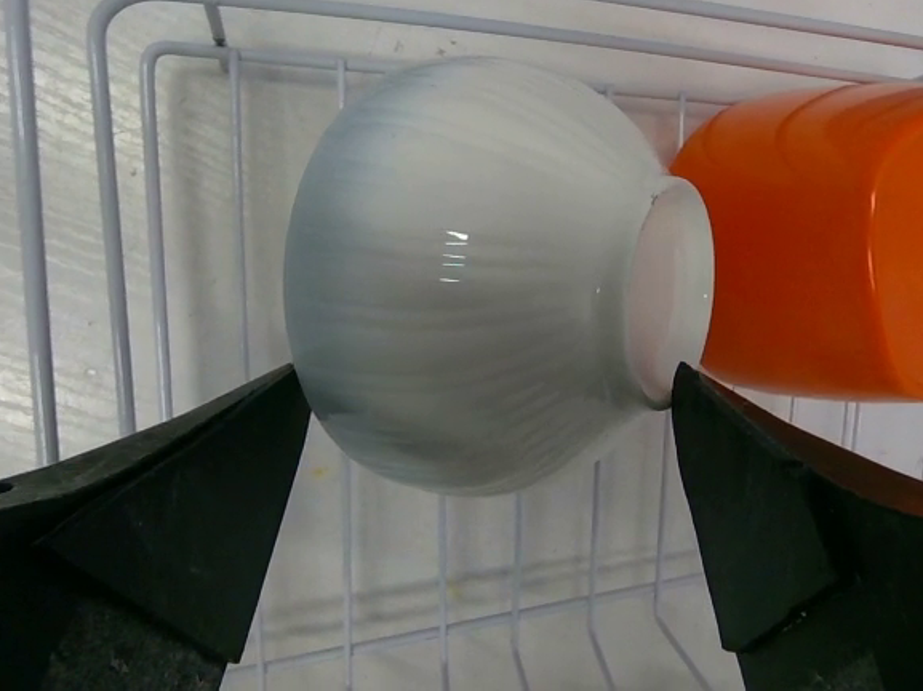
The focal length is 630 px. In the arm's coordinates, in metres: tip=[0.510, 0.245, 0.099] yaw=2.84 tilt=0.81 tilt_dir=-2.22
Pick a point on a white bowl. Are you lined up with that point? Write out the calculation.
White bowl: at (466, 274)
Where the gripper would land if lowered vertically: (487, 381)
Gap right in the image ≈ -0.009 m
Gap up in the image ≈ 0.026 m
Image right, in the arm's axes = (cos(yaw), sin(yaw)) = (cos(2.84), sin(2.84)) = (-0.955, 0.297)
Image up, in the arm's axes = (-sin(yaw), cos(yaw)) = (-0.297, -0.955)
Move = gap right × image right + gap up × image up = -0.009 × (-0.955, 0.297) + 0.026 × (-0.297, -0.955) = (0.001, -0.028) m
Target = tip + move = (0.510, 0.245) + (0.001, -0.028) = (0.511, 0.217) m
Length of the move = √(0.001² + (-0.028)²) = 0.028 m
Lined up (within 0.02 m)? 0.028 ≥ 0.02, so no
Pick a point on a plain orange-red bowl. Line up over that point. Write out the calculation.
Plain orange-red bowl: at (858, 245)
Where the gripper would land if lowered vertically: (487, 381)
Gap right in the image ≈ 0.097 m
Gap up in the image ≈ 0.031 m
Image right, in the arm's axes = (cos(yaw), sin(yaw)) = (cos(2.84), sin(2.84)) = (-0.955, 0.297)
Image up, in the arm's axes = (-sin(yaw), cos(yaw)) = (-0.297, -0.955)
Move = gap right × image right + gap up × image up = 0.097 × (-0.955, 0.297) + 0.031 × (-0.297, -0.955) = (-0.102, -0.001) m
Target = tip + move = (0.510, 0.245) + (-0.102, -0.001) = (0.408, 0.244) m
Length of the move = √((-0.102)² + (-0.001)²) = 0.102 m
Already lined up (within 0.02 m)? 0.102 ≥ 0.02, so no
